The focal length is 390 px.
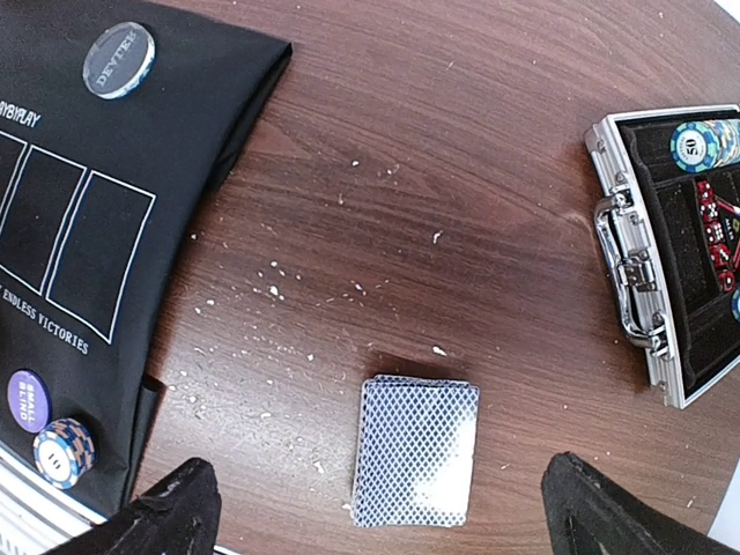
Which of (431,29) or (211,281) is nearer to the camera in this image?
(211,281)

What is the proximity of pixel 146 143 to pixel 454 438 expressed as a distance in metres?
0.26

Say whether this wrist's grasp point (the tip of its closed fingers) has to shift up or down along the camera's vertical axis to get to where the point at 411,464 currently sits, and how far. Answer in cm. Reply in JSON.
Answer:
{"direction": "down", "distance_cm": 4.9}

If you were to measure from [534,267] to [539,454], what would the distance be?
12.8cm

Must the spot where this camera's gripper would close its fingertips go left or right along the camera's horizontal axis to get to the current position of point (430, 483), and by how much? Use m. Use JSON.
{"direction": "right", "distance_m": 0.029}

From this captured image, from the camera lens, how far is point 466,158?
0.789 feet

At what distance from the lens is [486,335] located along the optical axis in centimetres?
23.4

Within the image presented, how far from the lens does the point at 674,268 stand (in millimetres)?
199

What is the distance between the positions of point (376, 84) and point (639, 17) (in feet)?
0.96

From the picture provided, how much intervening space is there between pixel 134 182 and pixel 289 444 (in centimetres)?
19.3

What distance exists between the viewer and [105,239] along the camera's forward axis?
0.21 m

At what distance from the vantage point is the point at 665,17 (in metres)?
0.27

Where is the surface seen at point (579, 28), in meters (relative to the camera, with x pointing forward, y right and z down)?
(0.258, 0.175, -0.211)

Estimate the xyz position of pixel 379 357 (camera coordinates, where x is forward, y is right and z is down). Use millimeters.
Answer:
(228, 3, 49)

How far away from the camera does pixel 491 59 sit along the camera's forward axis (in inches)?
9.75

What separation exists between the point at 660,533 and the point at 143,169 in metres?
0.29

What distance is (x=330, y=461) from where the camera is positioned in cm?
22.1

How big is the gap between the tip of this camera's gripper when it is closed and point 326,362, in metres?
0.14

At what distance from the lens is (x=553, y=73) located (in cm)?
25.2

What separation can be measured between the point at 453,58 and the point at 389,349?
0.20 metres

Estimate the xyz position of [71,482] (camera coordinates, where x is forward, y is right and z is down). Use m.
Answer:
(0.173, -0.194, 0.133)

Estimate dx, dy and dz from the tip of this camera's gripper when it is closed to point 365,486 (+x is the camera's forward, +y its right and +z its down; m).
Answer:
(0.098, -0.007, 0.058)

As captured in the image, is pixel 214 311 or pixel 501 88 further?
pixel 501 88

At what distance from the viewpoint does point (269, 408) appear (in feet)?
0.72
